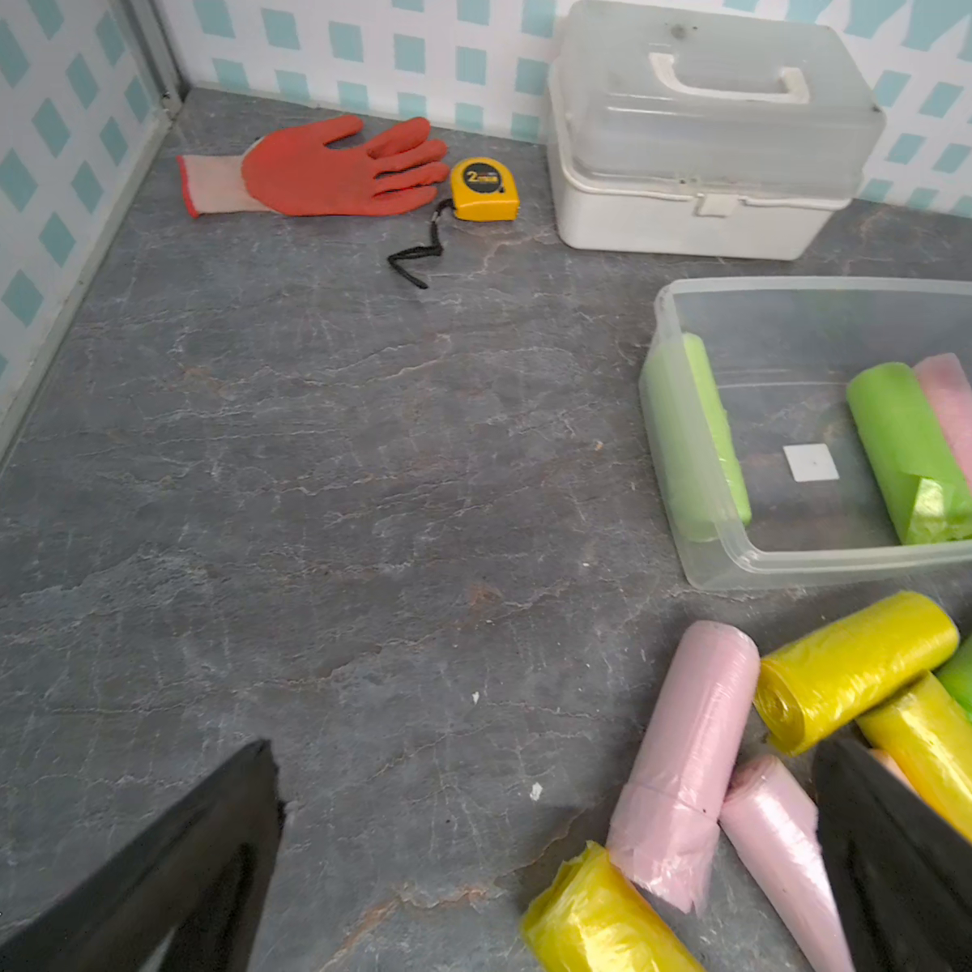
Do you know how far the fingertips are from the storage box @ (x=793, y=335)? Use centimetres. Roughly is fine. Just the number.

43

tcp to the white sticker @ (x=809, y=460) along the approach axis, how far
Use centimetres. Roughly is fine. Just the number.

33

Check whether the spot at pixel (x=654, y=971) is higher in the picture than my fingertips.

no

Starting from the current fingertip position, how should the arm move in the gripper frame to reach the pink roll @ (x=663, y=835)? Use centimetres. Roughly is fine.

right: 6 / down: 18 / forward: 10

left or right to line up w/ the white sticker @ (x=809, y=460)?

right

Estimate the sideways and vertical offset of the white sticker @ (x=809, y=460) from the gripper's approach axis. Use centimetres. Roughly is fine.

right: 22 / down: 10

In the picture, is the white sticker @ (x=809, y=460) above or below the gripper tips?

above

